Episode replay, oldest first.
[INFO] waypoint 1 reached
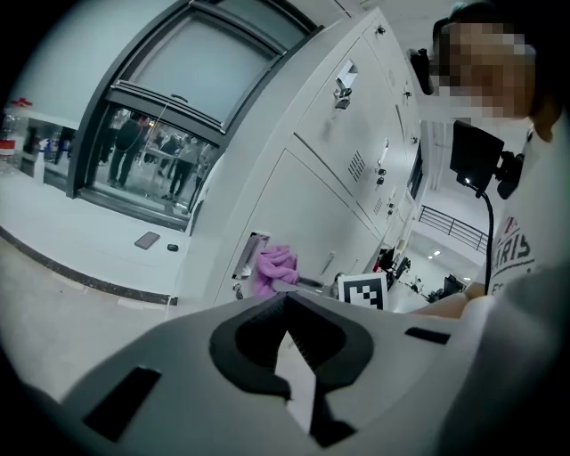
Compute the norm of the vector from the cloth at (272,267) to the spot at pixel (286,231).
3.1 inches
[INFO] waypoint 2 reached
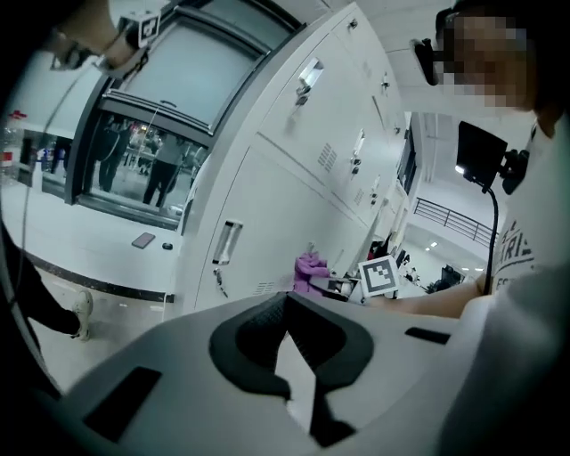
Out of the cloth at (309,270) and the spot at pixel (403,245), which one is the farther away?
the spot at pixel (403,245)
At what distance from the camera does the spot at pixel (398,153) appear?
27.7 inches
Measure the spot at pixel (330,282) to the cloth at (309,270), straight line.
2.2 inches
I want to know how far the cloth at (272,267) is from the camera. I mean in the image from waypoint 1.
9.3 inches
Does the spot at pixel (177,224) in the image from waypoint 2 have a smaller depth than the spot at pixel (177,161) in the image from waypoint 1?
no
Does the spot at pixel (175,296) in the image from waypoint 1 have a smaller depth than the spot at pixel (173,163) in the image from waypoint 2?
yes
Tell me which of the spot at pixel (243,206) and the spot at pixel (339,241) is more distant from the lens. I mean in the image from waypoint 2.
the spot at pixel (339,241)
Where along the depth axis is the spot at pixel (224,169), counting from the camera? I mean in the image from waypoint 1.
14.2 inches
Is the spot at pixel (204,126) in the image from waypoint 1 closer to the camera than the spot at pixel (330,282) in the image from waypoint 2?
no
